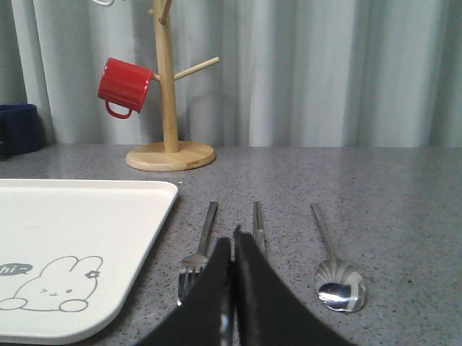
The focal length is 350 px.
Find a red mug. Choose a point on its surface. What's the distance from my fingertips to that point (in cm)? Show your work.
Where the fingertips would meet: pixel (237, 262), depth ≈ 11.7 cm
Red mug: pixel (125, 81), depth ≈ 52.3 cm
Ahead = object depth - fingertip depth = 52.3 - 11.7 = 40.6 cm
Right of the fingertips ≈ -15.3 cm
Down from the fingertips ≈ -15.4 cm
Distance = √(ahead² + right² + down²) = √(40.6² + (-15.3)² + (-15.4)²) = 46.0 cm
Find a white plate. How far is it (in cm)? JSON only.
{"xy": [77, 238], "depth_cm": 35.5}
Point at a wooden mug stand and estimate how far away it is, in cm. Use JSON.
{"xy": [170, 155], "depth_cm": 58.9}
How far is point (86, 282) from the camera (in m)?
0.288
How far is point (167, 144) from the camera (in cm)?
60.1
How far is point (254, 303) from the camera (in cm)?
7.5
